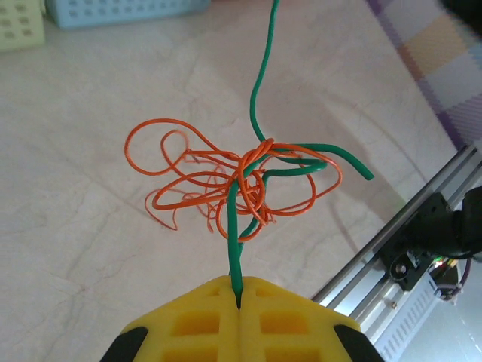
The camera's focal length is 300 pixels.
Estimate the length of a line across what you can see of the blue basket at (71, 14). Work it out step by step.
Real size ≈ 15.6 cm
Edge pixels: (50, 14), (183, 14)
Apparent size = 183 - 50 = 133 px
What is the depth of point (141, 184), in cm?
30.6
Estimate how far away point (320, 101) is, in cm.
45.8
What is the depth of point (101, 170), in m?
0.29
